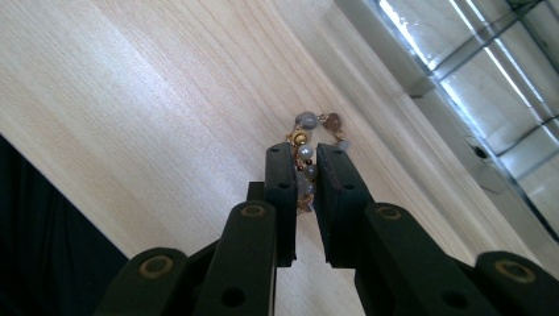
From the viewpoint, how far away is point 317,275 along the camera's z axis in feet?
0.558

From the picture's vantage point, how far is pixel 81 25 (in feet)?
0.491

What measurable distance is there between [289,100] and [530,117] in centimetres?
12.7

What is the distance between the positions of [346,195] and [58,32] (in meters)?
0.172

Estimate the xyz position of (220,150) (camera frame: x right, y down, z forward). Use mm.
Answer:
(-32, -4, 158)

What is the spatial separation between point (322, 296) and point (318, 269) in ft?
0.061

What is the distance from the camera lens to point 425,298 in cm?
4.6

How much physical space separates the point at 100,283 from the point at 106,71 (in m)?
0.170

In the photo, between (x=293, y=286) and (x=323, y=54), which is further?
(x=293, y=286)

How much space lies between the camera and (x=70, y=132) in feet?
0.523

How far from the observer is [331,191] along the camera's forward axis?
0.082 metres

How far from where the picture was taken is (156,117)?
156 millimetres

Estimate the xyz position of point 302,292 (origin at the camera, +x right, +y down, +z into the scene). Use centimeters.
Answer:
(1.4, 8.2, 17.2)

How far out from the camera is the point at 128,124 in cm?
15.8

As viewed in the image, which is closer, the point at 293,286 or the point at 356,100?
the point at 356,100

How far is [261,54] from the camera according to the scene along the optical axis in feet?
0.488

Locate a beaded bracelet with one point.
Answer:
[307,154]
